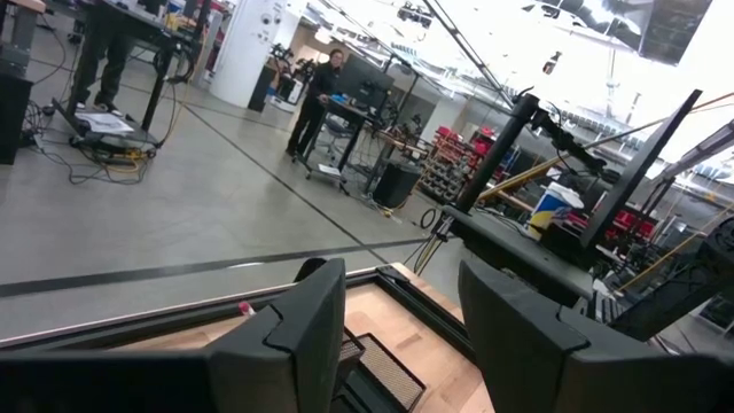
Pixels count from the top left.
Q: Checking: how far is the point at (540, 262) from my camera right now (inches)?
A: Depth: 38.4 inches.
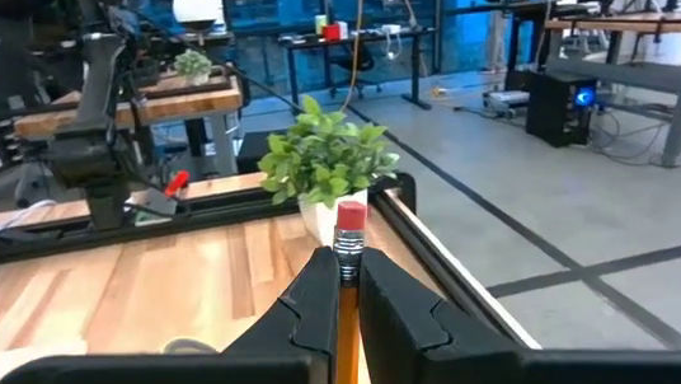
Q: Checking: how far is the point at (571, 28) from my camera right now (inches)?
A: Depth: 126.7 inches.
